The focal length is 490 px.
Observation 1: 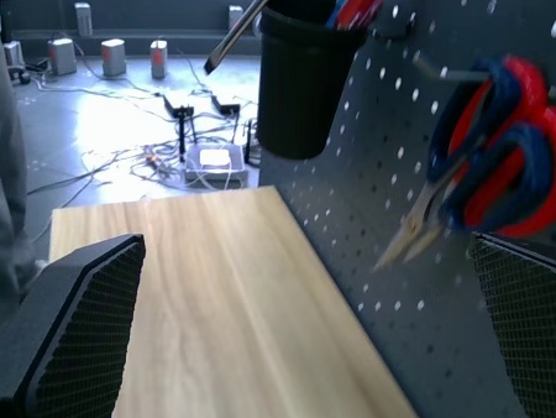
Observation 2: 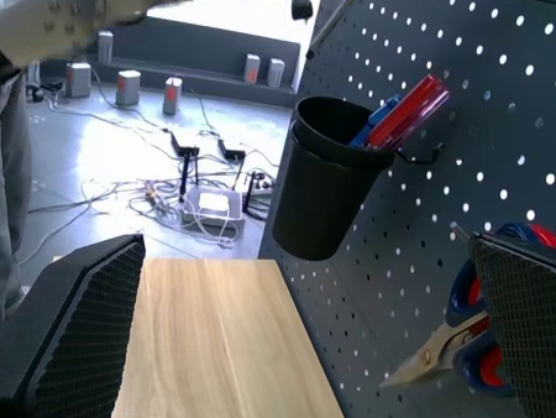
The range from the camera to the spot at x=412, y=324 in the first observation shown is 39 cm.
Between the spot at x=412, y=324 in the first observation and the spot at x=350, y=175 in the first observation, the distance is 14 cm.
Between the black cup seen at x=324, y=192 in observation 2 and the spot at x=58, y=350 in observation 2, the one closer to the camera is the spot at x=58, y=350 in observation 2.
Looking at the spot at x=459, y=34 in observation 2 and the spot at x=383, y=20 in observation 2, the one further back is the spot at x=383, y=20 in observation 2.
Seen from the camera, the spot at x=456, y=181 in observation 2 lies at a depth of 33 cm.
